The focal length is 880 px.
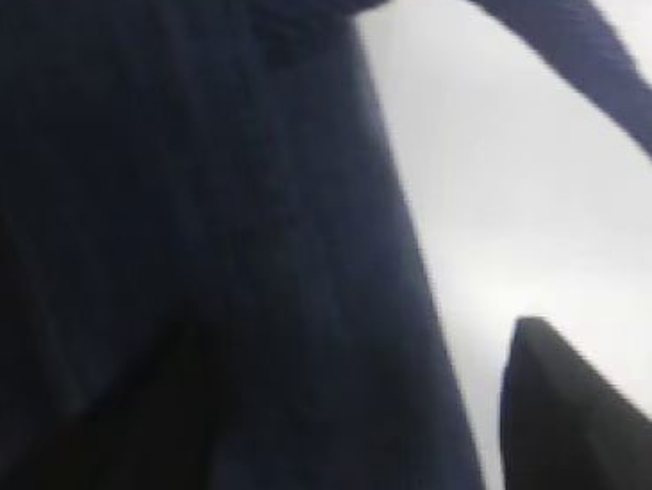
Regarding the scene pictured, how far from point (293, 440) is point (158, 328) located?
2.4 centimetres

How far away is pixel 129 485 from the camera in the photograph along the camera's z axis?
0.084 metres

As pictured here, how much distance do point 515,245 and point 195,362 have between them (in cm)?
22.1

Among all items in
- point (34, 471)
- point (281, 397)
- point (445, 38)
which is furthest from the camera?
point (445, 38)

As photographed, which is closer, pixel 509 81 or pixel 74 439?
pixel 74 439

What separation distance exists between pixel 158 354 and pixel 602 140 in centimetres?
23.8

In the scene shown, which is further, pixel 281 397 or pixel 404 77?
pixel 404 77

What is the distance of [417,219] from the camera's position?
0.303 m

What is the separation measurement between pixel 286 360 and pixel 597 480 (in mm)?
48

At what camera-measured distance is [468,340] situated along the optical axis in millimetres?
320

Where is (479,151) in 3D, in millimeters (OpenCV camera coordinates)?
(53, -32, 300)

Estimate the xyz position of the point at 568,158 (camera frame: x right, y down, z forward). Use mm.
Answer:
(85, -30, 307)

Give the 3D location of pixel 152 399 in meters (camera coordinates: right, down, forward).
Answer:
(-0.018, 0.016, 0.096)

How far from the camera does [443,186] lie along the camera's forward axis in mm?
301

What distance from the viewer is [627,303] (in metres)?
0.328

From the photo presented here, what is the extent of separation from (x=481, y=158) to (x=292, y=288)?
19.3 centimetres

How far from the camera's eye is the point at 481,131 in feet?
0.977

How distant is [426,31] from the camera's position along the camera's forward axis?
0.930 feet

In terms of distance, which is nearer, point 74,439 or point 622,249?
point 74,439

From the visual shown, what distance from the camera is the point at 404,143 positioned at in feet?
0.964

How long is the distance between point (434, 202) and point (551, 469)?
0.207 meters

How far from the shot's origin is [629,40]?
0.972ft

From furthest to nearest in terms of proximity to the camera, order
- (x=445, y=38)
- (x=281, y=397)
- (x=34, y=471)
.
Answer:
(x=445, y=38) → (x=281, y=397) → (x=34, y=471)
